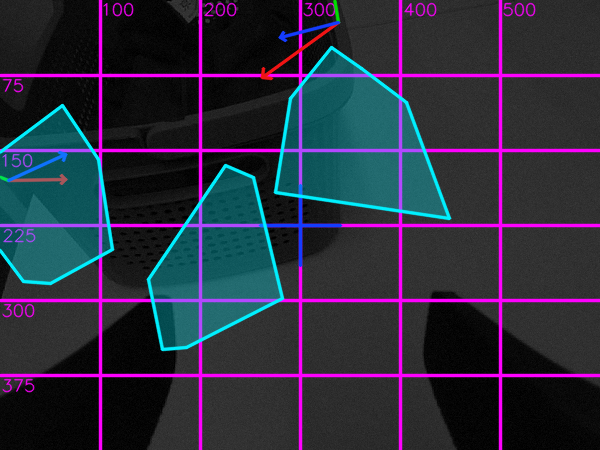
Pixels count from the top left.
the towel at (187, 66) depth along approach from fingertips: 41.6 centimeters
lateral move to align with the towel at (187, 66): 11.2 centimeters to the left
